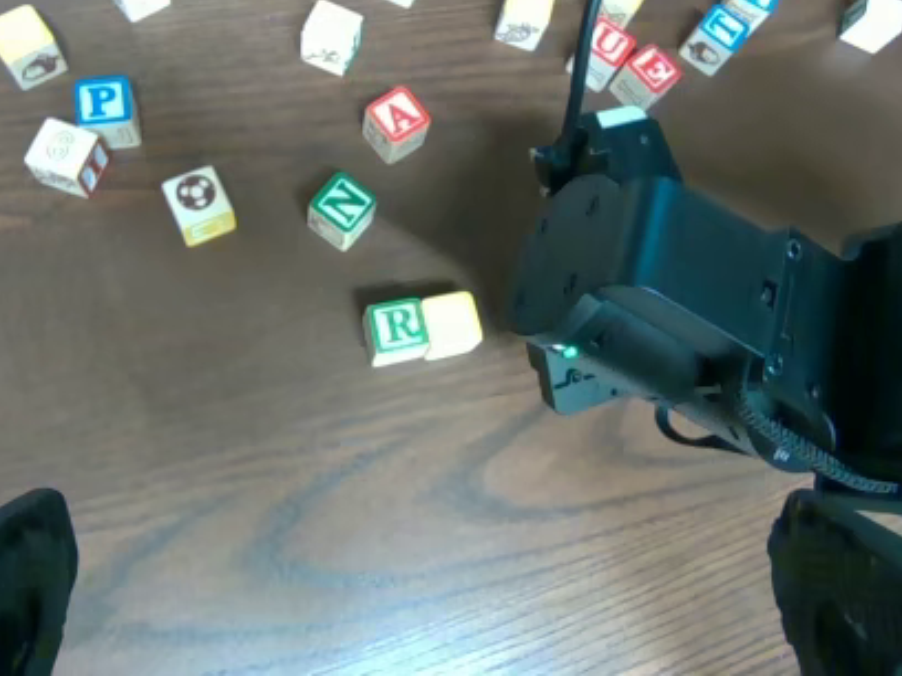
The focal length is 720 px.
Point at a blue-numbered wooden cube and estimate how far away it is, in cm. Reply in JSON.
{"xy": [105, 98], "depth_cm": 40.4}
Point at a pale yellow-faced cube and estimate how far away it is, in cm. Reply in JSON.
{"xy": [447, 310], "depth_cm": 40.3}
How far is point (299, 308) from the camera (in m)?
0.42
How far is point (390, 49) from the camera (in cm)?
48.1
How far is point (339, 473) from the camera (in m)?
0.40
